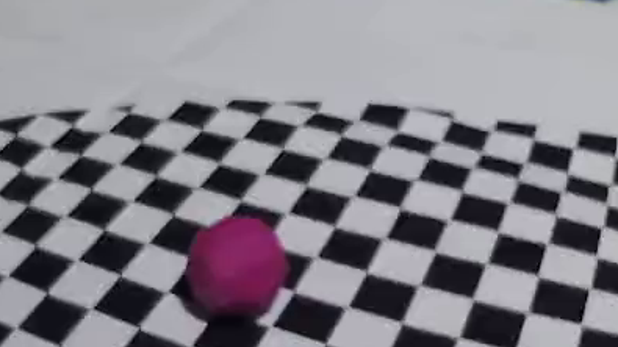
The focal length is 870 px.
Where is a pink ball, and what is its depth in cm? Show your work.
Position in the image: (237, 264)
Edges: (234, 216), (237, 318)
Apparent span = sqrt((237 - 234)^2 + (318 - 216)^2) = 102 px
Physical span ≈ 3.4 cm
Distance from the camera = focal length * physical span / apparent span = 870 * 3.4 / 102 = 29.0 cm
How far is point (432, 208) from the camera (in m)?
0.345
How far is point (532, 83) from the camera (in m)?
0.439
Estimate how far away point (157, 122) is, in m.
0.384
